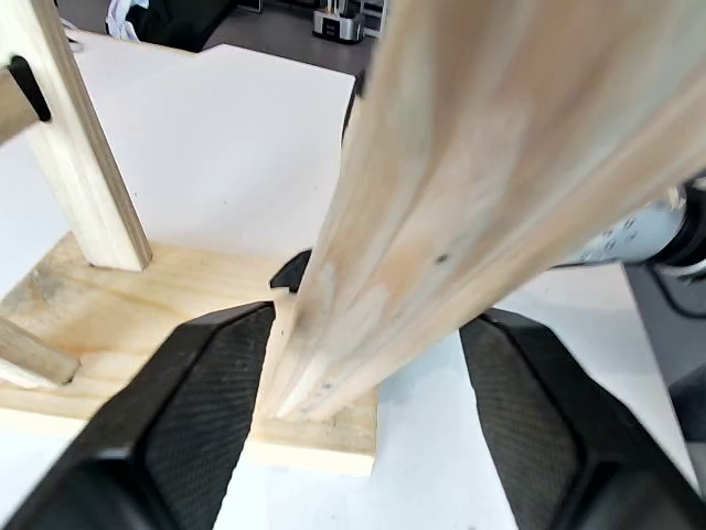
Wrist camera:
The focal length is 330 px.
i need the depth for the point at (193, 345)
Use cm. 6.5
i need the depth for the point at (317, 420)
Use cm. 18.3
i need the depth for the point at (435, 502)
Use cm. 18.8
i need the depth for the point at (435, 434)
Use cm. 21.3
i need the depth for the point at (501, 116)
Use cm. 5.0
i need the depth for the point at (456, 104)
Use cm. 5.0
